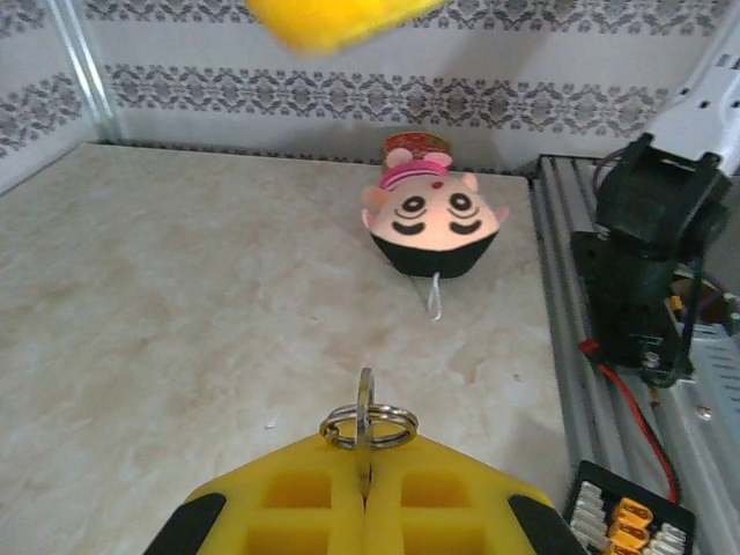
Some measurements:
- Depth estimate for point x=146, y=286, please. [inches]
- 18.5 in
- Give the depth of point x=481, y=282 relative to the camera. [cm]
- 46.2 cm
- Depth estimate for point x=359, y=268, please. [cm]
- 48.5 cm
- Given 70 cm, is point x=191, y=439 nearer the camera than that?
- yes
